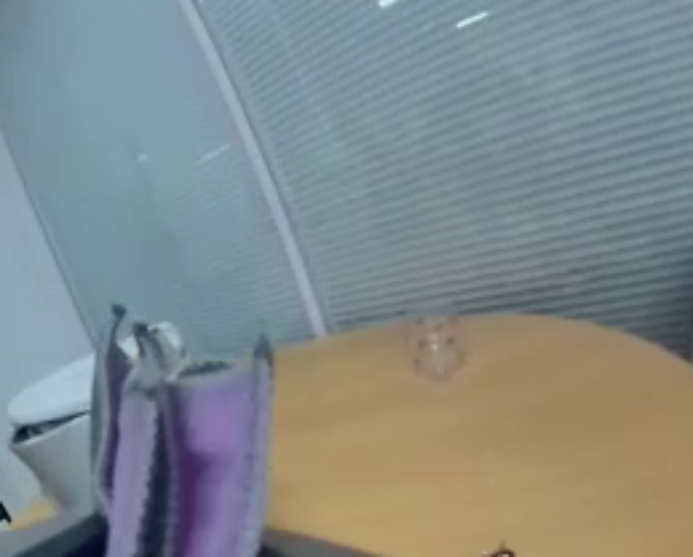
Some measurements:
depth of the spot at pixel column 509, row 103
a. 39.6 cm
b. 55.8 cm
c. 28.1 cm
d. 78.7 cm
d
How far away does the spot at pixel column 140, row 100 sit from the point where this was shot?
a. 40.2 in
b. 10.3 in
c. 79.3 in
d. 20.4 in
a
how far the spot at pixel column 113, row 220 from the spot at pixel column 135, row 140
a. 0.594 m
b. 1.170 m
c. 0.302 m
c
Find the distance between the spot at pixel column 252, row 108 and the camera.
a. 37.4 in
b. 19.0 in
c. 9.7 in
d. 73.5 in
a
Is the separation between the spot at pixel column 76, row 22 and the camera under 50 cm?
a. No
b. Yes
a
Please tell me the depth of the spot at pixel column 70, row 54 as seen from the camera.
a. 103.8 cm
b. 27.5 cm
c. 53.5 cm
a
